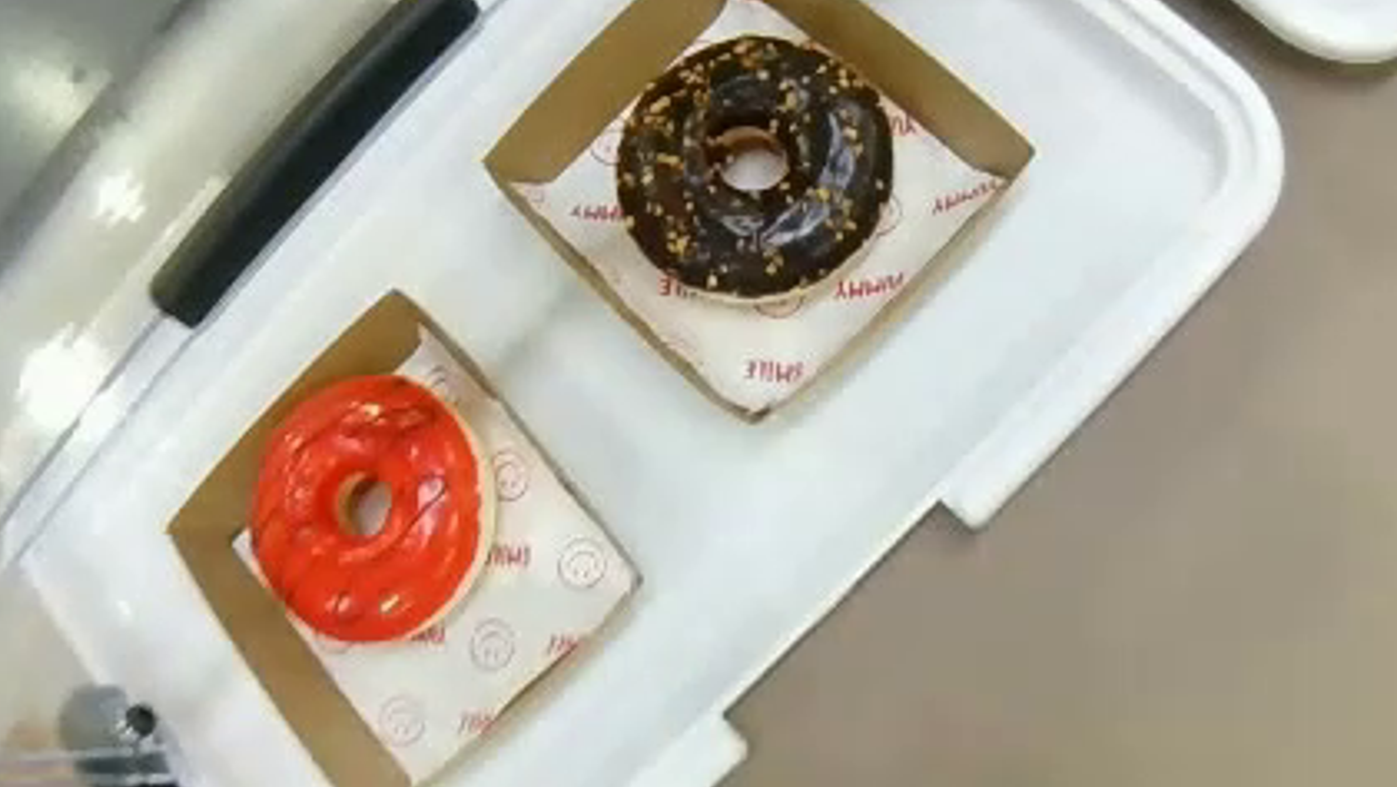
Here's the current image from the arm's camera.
how wide would u say the chocolate donut at (778, 94) is
Use millimeters. Roughly is fine.

92

what is distance of the red-glazed donut at (360, 586) to the camera
Use millimeters. Roughly is fine.

383

How broad is the red-glazed donut at (360, 586)? Use millimeters. Roughly is fine.

85

How far off is the chocolate donut at (778, 94) from whoever took this picture? Use millimeters. Roughly is fine.

392

